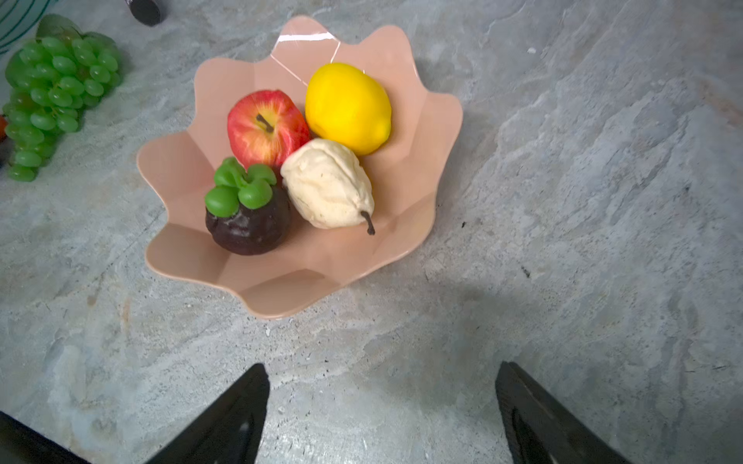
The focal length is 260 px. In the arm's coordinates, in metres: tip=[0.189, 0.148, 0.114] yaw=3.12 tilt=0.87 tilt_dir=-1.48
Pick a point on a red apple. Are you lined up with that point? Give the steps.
Red apple: at (267, 124)
Spot straight below the gripper: (397, 360)
Gap right in the image: about -0.091 m
Gap up in the image: about 0.155 m
Image right, in the arm's axes = (cos(yaw), sin(yaw)) = (cos(3.12), sin(3.12)) = (-1.000, 0.022)
Image up, in the arm's axes = (-sin(yaw), cos(yaw)) = (-0.022, -1.000)
Move = gap right * image right + gap up * image up = -0.091 * (-1.000, 0.022) + 0.155 * (-0.022, -1.000) = (0.088, -0.157) m
Goal = tip + move = (0.189, 0.148) + (0.088, -0.157) = (0.277, -0.009) m
Length of the move = sqrt(0.088^2 + (-0.157)^2) = 0.180 m
Lined up (within 0.02 m)? 0.180 >= 0.02, so no
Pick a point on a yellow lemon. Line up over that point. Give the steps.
Yellow lemon: at (346, 105)
Spot straight below the gripper: (397, 360)
Gap right in the image: about -0.031 m
Gap up in the image: about 0.167 m
Image right, in the arm's axes = (cos(yaw), sin(yaw)) = (cos(3.12), sin(3.12)) = (-1.000, 0.022)
Image up, in the arm's axes = (-sin(yaw), cos(yaw)) = (-0.022, -1.000)
Move = gap right * image right + gap up * image up = -0.031 * (-1.000, 0.022) + 0.167 * (-0.022, -1.000) = (0.027, -0.168) m
Goal = tip + move = (0.189, 0.148) + (0.027, -0.168) = (0.216, -0.020) m
Length of the move = sqrt(0.027^2 + (-0.168)^2) = 0.170 m
Lined up before moving (within 0.02 m)? 0.170 >= 0.02, so no
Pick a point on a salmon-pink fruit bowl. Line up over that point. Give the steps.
Salmon-pink fruit bowl: at (279, 281)
Spot straight below the gripper: (397, 360)
Gap right in the image: about -0.079 m
Gap up in the image: about 0.048 m
Image right, in the arm's axes = (cos(yaw), sin(yaw)) = (cos(3.12), sin(3.12)) = (-1.000, 0.022)
Image up, in the arm's axes = (-sin(yaw), cos(yaw)) = (-0.022, -1.000)
Move = gap right * image right + gap up * image up = -0.079 * (-1.000, 0.022) + 0.048 * (-0.022, -1.000) = (0.078, -0.050) m
Goal = tip + move = (0.189, 0.148) + (0.078, -0.050) = (0.267, 0.098) m
Length of the move = sqrt(0.078^2 + (-0.050)^2) = 0.093 m
Lined up before moving (within 0.02 m)? 0.093 >= 0.02, so no
